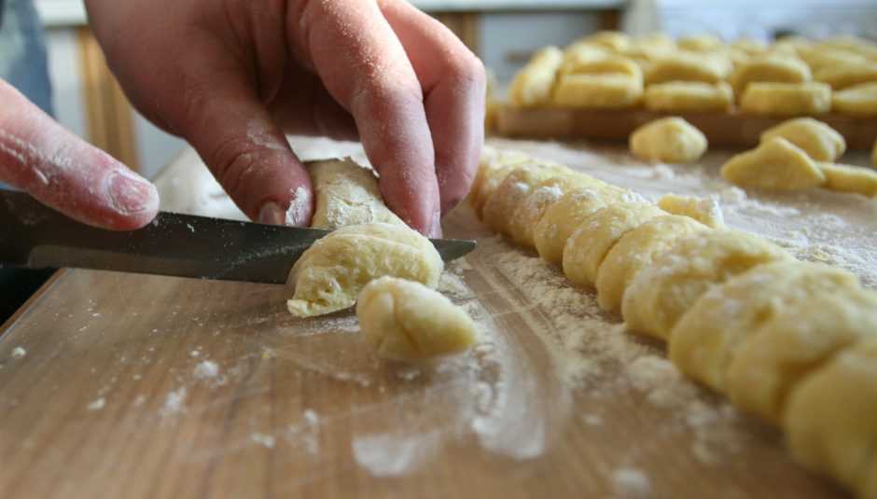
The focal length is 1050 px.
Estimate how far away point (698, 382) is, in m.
0.246
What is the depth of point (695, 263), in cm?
25.7
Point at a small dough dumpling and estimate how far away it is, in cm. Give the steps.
Position in the image: (744, 314)
Endpoints: (670, 359), (830, 266)
Apparent size = sqrt((830 - 670)**2 + (359 - 266)**2) = 185 px
Real size ~ 4.2 cm
Depth = focal length * real size / apparent size = 1050 * 4.2 / 185 = 23.8 cm
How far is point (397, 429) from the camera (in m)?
0.238
